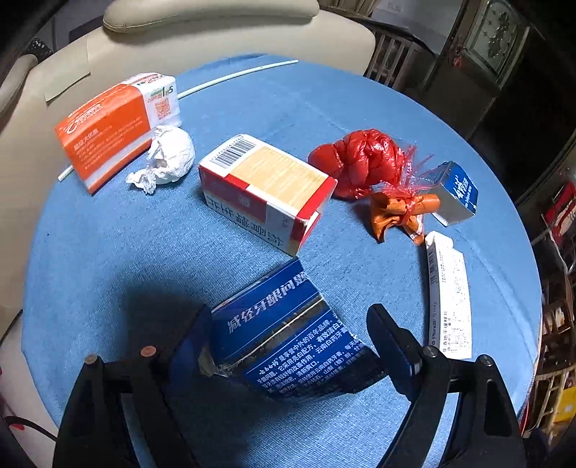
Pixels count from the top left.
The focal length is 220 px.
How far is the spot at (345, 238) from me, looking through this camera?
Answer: 176 millimeters
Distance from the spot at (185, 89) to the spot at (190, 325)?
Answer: 369 millimeters
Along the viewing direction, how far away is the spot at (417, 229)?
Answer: 187 millimeters
